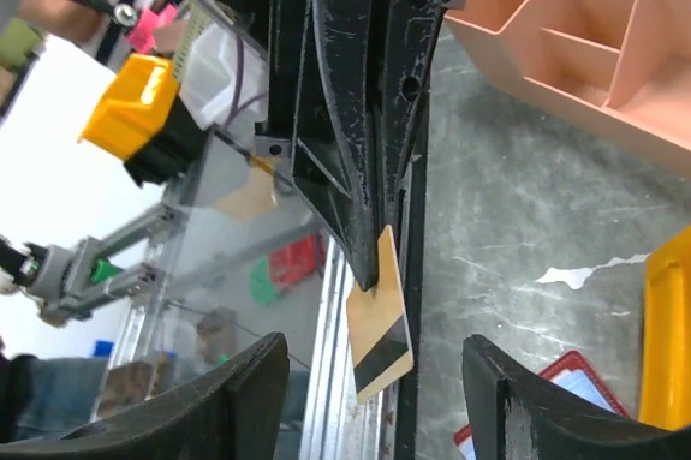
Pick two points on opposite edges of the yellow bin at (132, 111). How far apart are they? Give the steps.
Physical size: about 18.2 cm
Edges: (110, 152), (160, 58)
Apparent size = sqrt((160 - 110)^2 + (152 - 58)^2) = 106 px
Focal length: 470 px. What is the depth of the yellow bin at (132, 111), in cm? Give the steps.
Distance from the camera = focal length * physical size / apparent size = 470 * 18.2 / 106 = 80.7 cm
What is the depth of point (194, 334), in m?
0.631
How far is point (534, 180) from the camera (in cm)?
38.1
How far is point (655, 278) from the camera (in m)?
0.260
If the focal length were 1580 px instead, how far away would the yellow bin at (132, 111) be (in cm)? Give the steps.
Distance from the camera = focal length * physical size / apparent size = 1580 * 18.2 / 106 = 271.3 cm
